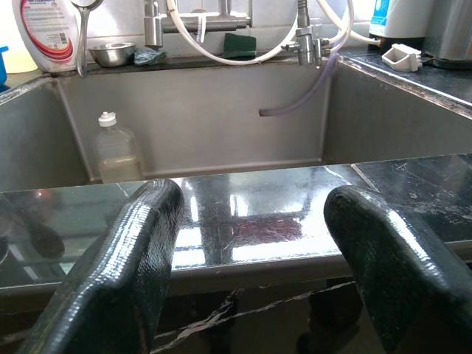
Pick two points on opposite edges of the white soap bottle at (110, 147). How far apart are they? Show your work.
Real size ≈ 6.7 cm
Edge pixels: (97, 150), (135, 144)
Size in pixels = √((135 − 97)² + (150 − 144)²) = 38 px
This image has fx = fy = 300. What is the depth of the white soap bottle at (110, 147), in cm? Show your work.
Depth = focal length × real size / size in pixels = 300 × 6.7 / 38 = 52.9 cm
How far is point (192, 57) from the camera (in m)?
0.556
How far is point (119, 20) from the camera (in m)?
0.544
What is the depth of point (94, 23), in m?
0.538
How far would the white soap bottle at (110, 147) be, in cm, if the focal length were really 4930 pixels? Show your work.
Depth = focal length × real size / size in pixels = 4930 × 6.7 / 38 = 869.2 cm
